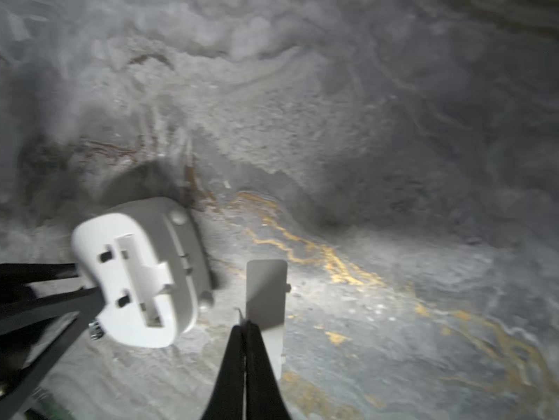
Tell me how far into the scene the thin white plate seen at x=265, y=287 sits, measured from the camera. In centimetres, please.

9.1 centimetres

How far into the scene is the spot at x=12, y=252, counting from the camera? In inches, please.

11.6 inches

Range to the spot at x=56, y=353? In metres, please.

0.132 metres

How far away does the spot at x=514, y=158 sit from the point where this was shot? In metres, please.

0.106 metres

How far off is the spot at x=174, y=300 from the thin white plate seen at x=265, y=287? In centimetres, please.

7.8 centimetres

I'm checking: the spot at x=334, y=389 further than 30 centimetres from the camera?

No

